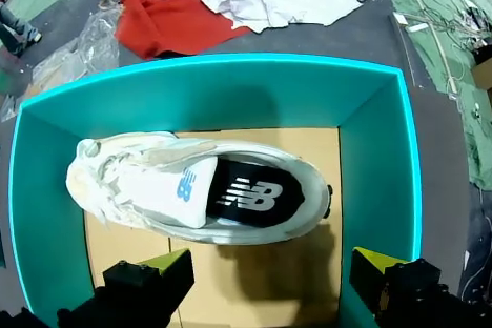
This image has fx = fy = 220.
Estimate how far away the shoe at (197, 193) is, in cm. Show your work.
True size ≈ 7.6 cm
Endpoints: (192, 240), (204, 138)
Size in the image = √((204 − 192)² + (240 − 138)²) = 103 px
Depth = focal length × true size ÷ size in the image = 220 × 7.6 ÷ 103 = 16.2 cm
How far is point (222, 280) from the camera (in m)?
0.239
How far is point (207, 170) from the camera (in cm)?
15.7
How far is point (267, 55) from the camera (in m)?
0.128
